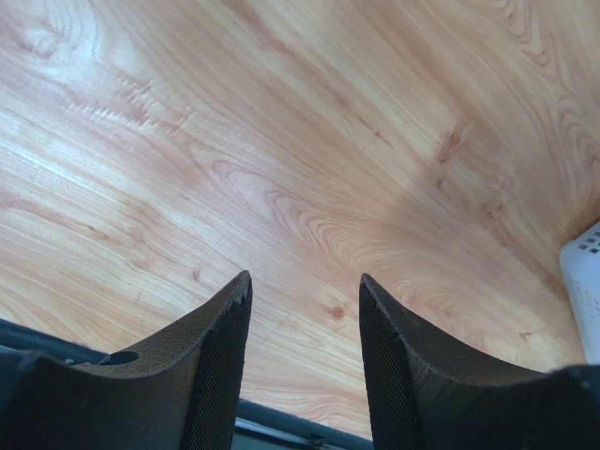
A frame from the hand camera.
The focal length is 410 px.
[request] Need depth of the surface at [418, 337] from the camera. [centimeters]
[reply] 9 centimeters.
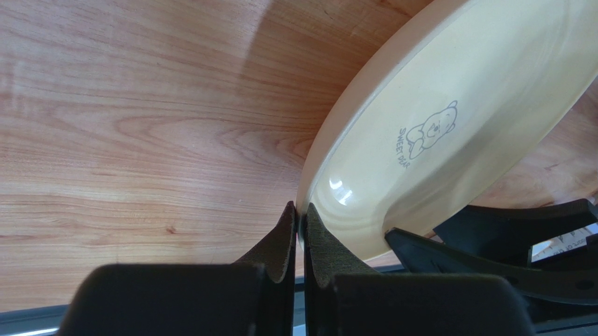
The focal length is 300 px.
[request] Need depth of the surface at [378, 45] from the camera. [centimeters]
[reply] 14 centimeters.
